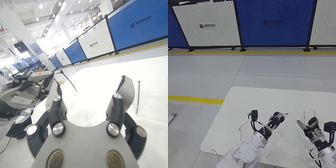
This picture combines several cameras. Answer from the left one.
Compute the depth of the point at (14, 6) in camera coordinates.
Approx. 367 cm
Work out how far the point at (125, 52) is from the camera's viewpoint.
Approx. 199 cm
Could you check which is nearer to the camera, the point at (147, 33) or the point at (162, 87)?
The point at (162, 87)
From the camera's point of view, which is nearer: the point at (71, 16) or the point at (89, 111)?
The point at (89, 111)
